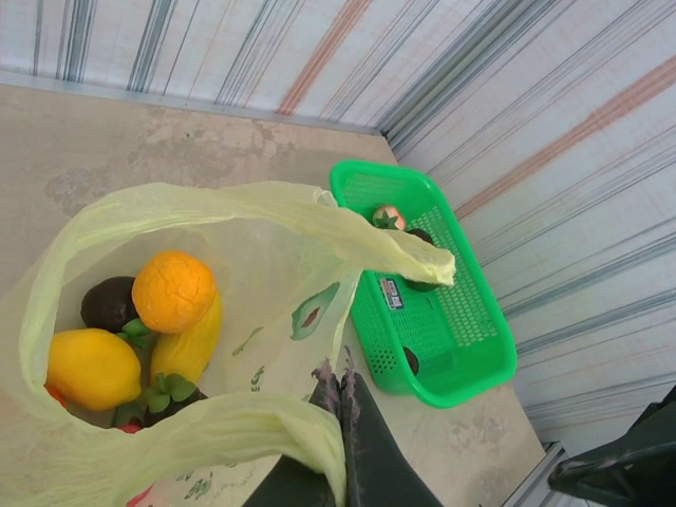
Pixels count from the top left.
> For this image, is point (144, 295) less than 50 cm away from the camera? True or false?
True
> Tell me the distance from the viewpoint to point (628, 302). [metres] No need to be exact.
0.67 m
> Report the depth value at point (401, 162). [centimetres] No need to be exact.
96 cm
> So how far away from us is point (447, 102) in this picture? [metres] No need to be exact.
0.87 m
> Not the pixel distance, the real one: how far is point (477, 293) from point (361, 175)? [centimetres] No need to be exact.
27 cm
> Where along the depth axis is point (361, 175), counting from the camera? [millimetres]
654 mm
